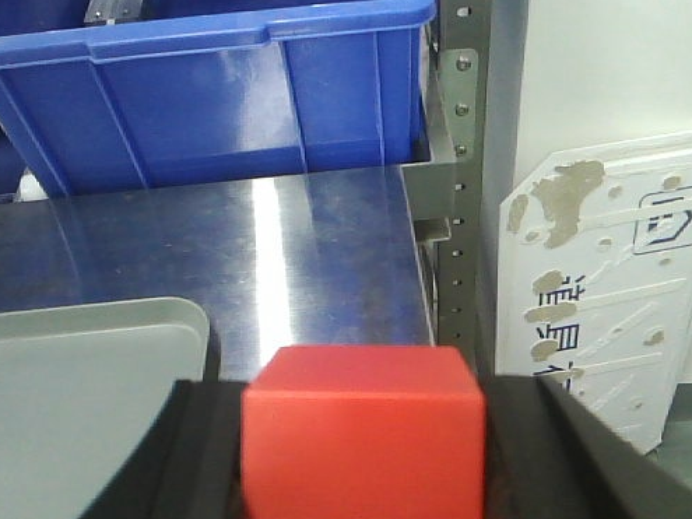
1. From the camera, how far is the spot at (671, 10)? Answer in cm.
approximately 72.7 cm
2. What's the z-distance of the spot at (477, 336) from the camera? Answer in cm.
approximately 106.9 cm
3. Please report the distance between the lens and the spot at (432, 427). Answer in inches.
approximately 3.7 in
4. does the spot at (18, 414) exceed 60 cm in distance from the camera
no
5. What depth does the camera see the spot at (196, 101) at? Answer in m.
approximately 0.520 m
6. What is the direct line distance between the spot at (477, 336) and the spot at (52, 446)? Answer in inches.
approximately 30.1 in
